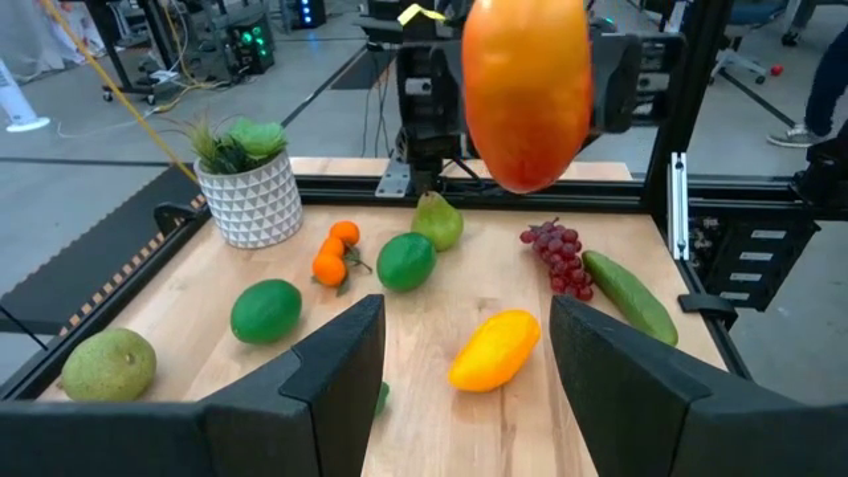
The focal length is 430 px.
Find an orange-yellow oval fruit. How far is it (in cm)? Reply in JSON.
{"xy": [525, 35], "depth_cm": 17.2}
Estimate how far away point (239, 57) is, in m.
4.420
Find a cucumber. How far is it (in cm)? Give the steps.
Pixel: (637, 304)
Edges: (586, 250), (675, 345)
Apparent size = √((675 − 586)² + (345 − 250)²) = 130 px
Actual size ≈ 15.5 cm
Distance from the camera = focal length × actual size ÷ apparent size = 430 × 15.5 ÷ 130 = 51.3 cm
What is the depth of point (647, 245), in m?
0.607
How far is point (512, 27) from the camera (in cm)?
17.2
